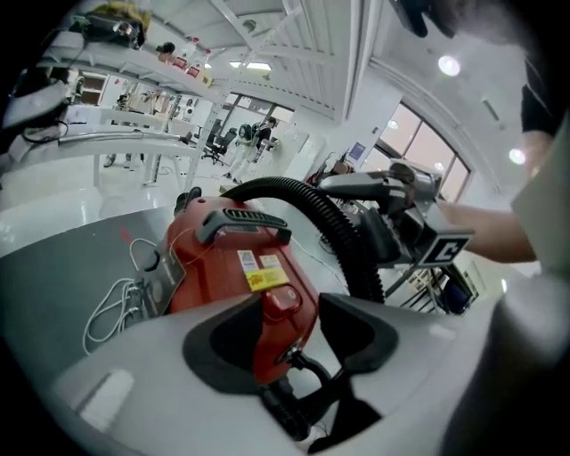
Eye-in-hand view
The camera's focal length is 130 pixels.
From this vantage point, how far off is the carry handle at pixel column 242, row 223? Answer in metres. 0.15
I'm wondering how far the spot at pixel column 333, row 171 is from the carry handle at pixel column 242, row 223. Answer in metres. 3.41
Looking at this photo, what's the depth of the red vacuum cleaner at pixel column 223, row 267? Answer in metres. 0.13
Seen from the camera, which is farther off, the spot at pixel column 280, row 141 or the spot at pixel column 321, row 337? spot at pixel column 280, row 141
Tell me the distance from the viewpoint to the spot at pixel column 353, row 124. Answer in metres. 3.04
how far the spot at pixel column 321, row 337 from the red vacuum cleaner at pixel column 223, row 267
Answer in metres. 0.69
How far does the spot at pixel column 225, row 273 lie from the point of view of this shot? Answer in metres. 0.13
